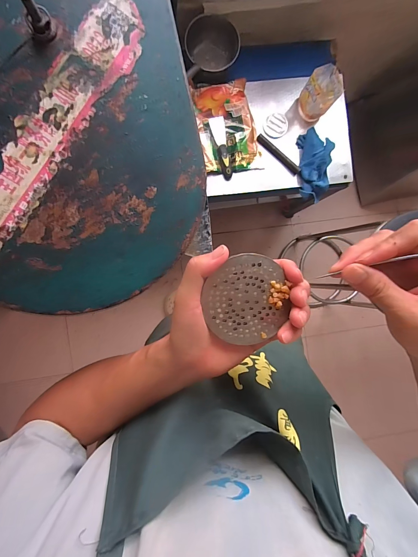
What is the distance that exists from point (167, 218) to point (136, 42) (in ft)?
0.606

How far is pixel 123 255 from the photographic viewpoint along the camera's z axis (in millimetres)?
301

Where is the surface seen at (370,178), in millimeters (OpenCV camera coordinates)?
(840, -519, 1492)

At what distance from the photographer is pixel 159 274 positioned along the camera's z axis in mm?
309

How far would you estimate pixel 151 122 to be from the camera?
0.304 m

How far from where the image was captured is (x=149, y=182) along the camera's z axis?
30.6cm

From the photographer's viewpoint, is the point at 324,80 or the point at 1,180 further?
the point at 324,80

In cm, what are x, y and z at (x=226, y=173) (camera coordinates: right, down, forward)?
(5.9, -34.5, 94.8)

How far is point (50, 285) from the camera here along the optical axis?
0.286 meters

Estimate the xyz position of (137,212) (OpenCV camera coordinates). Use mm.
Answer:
(-75, -70, 304)

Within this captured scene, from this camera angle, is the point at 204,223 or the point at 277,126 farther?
the point at 277,126

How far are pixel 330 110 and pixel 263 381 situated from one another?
1.033m

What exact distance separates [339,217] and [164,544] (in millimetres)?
1522

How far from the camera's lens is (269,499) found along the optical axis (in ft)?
0.793

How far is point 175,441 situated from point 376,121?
5.363 feet

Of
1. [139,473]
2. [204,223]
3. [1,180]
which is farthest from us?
[204,223]

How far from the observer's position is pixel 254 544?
0.682 ft

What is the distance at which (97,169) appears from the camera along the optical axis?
11.70 inches

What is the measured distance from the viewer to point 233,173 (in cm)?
96.0

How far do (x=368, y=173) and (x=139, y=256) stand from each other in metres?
1.583

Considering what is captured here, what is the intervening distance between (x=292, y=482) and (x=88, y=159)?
1.191ft

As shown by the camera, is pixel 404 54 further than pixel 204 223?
Yes

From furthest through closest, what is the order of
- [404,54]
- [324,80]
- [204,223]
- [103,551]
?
[404,54]
[324,80]
[204,223]
[103,551]
